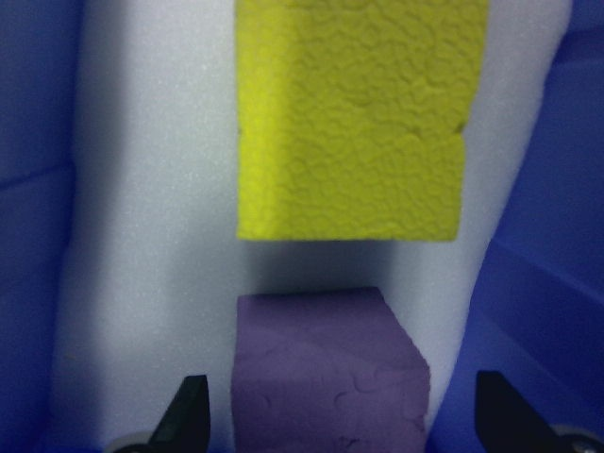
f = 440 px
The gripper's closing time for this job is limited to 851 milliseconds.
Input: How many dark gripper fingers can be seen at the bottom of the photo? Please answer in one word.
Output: Two
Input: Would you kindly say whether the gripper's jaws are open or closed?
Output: Open, spread apart
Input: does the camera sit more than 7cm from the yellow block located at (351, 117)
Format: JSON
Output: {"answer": true}
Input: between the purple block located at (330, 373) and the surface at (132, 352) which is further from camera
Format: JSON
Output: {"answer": "surface at (132, 352)"}
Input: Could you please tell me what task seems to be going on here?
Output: Picking up blocks
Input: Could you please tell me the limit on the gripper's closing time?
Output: 851 milliseconds
